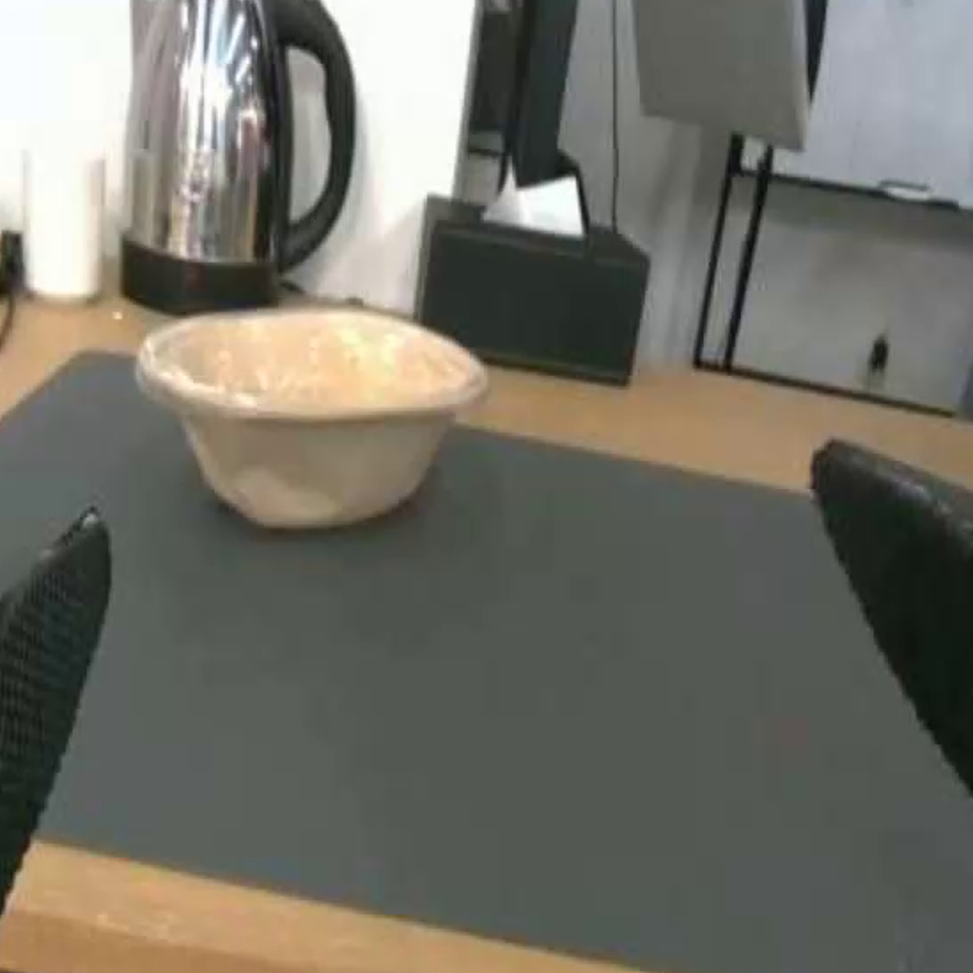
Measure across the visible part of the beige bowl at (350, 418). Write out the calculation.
Actual size ≈ 14.8 cm
Opposite edges: (176, 418), (458, 418)
Size in the image = 458 − 176 = 282 px
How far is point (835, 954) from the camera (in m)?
0.282
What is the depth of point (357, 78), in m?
0.860
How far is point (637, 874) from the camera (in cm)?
29.7
